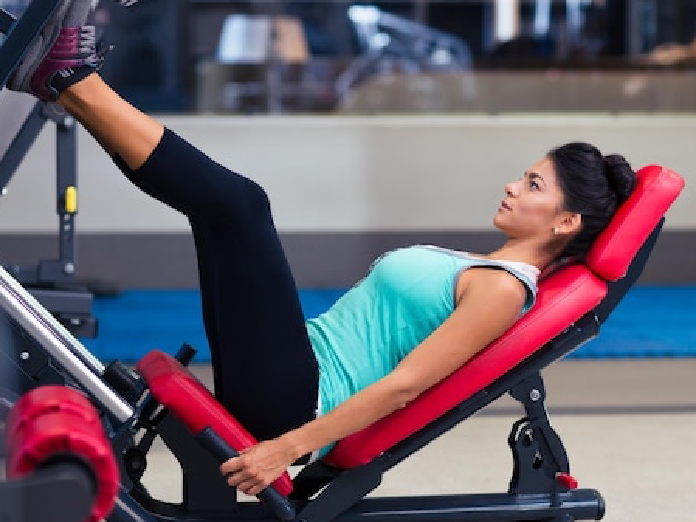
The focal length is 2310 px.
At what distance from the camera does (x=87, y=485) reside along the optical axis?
208cm

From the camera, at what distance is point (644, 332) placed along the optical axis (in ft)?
26.5

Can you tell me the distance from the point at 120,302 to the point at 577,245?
5.25 m

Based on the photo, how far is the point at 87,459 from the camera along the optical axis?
2296 mm

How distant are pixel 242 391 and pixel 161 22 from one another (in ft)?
33.8

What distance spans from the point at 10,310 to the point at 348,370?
0.61m

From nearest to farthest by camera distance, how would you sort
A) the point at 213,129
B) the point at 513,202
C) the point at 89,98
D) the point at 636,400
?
1. the point at 89,98
2. the point at 513,202
3. the point at 636,400
4. the point at 213,129

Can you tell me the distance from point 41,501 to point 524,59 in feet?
35.5

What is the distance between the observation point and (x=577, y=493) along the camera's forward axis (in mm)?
4134

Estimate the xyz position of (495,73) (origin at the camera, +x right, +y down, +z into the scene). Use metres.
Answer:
(0.71, -0.90, 11.14)

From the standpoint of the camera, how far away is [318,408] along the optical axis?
3.90 meters

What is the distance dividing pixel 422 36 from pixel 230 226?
11017 millimetres

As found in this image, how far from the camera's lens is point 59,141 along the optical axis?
697 cm

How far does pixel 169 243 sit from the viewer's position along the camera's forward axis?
982 cm

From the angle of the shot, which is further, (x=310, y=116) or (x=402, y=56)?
(x=402, y=56)

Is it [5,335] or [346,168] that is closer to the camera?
[5,335]

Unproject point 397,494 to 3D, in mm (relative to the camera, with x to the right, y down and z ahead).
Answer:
(104, 490, 4840)

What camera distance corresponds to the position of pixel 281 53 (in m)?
12.8

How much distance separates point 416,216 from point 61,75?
671 cm

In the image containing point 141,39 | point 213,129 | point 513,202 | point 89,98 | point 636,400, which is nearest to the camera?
point 89,98

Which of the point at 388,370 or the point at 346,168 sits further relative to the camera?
the point at 346,168

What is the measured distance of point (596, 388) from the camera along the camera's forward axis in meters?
6.87

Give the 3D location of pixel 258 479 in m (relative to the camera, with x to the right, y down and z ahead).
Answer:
(-0.14, 0.35, 3.67)
